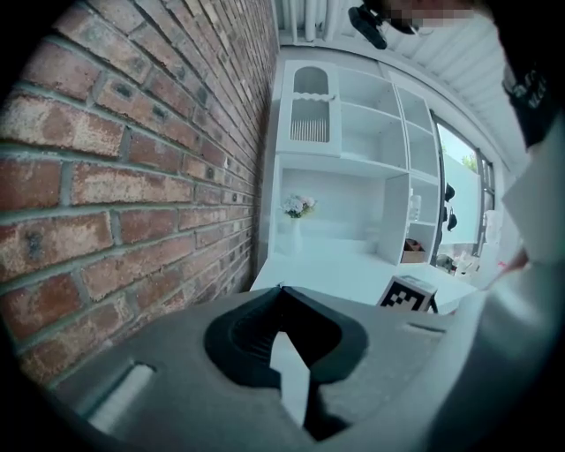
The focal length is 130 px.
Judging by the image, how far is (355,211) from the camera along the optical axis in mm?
869

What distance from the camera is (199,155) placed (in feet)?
0.880

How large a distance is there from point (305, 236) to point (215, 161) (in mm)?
725

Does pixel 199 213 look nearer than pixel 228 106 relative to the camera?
Yes

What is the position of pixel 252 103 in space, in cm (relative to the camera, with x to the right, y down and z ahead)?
(-13.6, -57.1, 50.6)

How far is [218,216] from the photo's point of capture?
1.297 feet

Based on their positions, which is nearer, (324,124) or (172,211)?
(172,211)

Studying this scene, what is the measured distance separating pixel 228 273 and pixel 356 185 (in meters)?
0.929

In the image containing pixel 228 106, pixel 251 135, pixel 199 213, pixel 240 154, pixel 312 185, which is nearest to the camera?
pixel 199 213

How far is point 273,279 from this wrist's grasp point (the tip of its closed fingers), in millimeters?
373

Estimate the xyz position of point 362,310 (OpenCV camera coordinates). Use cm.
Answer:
(4.8, 5.3, 6.4)

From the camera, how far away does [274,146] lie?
2.837 feet

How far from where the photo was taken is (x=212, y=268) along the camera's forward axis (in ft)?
1.227

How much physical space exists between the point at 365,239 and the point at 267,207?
0.765 meters

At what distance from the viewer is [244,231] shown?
0.662 m

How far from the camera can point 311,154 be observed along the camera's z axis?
55.5cm

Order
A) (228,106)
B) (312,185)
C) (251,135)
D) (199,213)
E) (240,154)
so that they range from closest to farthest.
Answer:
(199,213) → (228,106) → (240,154) → (251,135) → (312,185)

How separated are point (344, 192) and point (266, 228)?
0.600 metres

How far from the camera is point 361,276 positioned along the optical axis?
485 mm

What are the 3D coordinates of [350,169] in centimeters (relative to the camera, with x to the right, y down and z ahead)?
(38.9, -30.6, 68.0)

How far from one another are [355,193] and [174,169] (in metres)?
0.970

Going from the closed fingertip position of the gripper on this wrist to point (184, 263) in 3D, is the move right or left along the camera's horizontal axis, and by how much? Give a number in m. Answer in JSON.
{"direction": "left", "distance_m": 0.226}

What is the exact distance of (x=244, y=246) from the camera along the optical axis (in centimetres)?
66.6

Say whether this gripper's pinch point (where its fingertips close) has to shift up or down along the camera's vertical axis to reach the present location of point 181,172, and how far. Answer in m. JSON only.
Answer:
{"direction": "up", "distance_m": 0.155}

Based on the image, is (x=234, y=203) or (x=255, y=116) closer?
(x=234, y=203)

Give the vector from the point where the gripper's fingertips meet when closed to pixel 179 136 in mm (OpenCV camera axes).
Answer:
(-206, -222, 85)

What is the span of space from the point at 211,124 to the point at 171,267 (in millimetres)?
356
